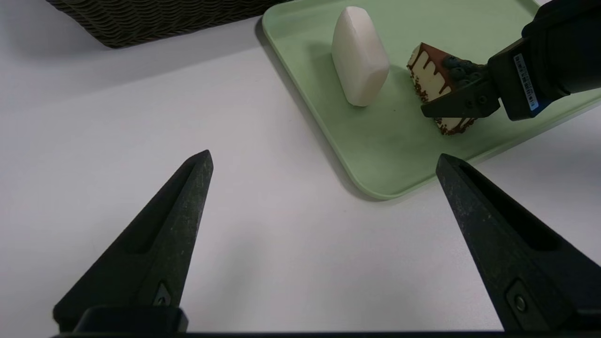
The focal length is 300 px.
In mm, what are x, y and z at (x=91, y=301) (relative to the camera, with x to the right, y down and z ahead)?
(-42, 27, 61)

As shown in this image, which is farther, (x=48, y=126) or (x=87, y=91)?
(x=87, y=91)

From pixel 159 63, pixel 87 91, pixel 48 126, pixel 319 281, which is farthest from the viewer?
pixel 159 63

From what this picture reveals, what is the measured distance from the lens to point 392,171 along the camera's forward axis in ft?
0.952

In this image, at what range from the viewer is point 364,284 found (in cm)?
24.4

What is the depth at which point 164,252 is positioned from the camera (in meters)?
0.077

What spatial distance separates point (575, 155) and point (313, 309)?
0.326 metres

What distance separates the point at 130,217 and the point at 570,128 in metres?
0.464

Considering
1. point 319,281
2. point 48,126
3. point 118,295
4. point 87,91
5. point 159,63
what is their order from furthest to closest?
point 159,63 → point 87,91 → point 48,126 → point 319,281 → point 118,295

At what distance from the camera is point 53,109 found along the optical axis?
284mm

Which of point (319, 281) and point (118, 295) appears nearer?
point (118, 295)

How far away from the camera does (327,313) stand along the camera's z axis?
232 millimetres

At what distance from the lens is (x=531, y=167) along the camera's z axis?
310mm

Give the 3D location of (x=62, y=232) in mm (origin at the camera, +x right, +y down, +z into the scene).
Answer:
(-188, 49, 237)

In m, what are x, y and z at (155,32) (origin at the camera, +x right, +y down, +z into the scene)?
(-0.156, -0.149, 0.324)

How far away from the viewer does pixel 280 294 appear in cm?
23.4

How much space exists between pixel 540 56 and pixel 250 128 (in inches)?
9.33

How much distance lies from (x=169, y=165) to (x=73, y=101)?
4.74 inches

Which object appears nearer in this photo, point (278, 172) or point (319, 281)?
point (319, 281)

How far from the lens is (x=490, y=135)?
1.057 feet

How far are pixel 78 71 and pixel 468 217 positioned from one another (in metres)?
0.369

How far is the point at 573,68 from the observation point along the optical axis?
0.657 ft
